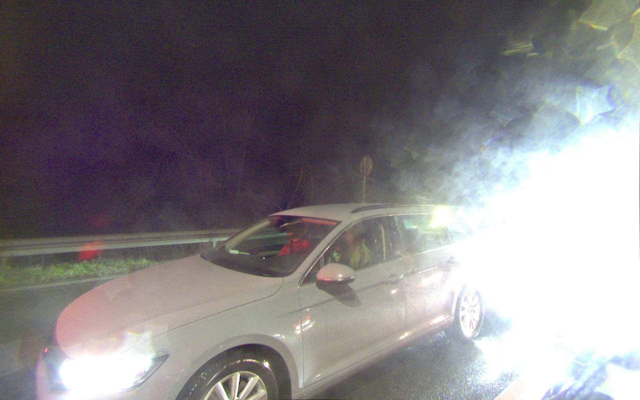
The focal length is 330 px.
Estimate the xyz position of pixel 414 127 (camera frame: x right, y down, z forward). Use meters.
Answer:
(8.35, -5.58, 28.04)

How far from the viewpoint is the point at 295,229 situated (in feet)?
10.8

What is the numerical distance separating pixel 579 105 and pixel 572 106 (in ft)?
2.34

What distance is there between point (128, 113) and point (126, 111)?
29cm

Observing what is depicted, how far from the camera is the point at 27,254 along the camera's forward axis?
6258 millimetres

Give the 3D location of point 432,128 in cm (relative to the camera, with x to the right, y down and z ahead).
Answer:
(904, -502, 2562)

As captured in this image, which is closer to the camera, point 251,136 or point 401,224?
point 401,224

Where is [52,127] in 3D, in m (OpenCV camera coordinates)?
(-16.84, -4.24, 21.19)

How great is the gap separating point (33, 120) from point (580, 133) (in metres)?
48.8

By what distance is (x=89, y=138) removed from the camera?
13.2 meters

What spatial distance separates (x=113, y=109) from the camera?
13250 mm

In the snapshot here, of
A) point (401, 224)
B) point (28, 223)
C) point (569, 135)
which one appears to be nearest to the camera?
point (401, 224)

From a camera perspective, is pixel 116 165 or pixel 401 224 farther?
pixel 116 165

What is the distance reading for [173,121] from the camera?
51.3ft

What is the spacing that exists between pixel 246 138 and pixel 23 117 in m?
17.2

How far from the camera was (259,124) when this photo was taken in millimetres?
16815

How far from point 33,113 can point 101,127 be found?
15424 mm

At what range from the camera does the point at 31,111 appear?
22.2m

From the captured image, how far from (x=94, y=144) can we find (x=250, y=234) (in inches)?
464

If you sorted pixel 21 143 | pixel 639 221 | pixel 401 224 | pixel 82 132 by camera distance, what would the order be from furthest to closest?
1. pixel 21 143
2. pixel 82 132
3. pixel 639 221
4. pixel 401 224

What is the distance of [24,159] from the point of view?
20276 mm

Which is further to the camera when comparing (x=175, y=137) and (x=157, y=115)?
(x=175, y=137)

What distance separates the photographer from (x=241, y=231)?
11.3ft
